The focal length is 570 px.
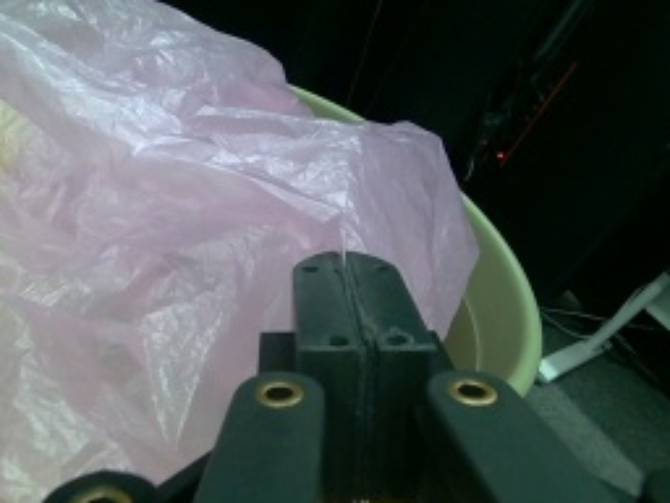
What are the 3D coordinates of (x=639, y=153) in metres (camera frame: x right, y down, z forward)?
(0.806, -0.261, 1.572)

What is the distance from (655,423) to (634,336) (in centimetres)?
30.1

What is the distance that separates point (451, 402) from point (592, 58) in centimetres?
196.6

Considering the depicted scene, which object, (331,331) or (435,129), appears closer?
(331,331)

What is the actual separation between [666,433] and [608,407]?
210mm

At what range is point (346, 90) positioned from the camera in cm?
160.7

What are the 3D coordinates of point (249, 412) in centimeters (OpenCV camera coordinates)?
(-1.0, 1.8, 6.4)

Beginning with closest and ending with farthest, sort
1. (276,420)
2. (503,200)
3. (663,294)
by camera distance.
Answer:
(276,420)
(663,294)
(503,200)

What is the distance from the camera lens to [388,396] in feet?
0.256

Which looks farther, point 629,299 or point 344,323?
point 629,299

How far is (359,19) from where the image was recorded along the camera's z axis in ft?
4.870

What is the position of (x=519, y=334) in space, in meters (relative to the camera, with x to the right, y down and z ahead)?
(0.075, 0.034, 0.240)

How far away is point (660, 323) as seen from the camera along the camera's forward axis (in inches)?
75.43

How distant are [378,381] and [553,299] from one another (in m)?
1.882

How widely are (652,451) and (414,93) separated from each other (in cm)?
122.7

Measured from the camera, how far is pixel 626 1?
170.4cm

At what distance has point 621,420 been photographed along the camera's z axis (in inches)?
68.40

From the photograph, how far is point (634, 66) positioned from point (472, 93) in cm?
46.7

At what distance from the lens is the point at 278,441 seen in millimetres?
60

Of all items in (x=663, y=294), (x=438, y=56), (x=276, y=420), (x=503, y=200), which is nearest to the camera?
(x=276, y=420)

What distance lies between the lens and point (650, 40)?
63.16 inches

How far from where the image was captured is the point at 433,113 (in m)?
1.607
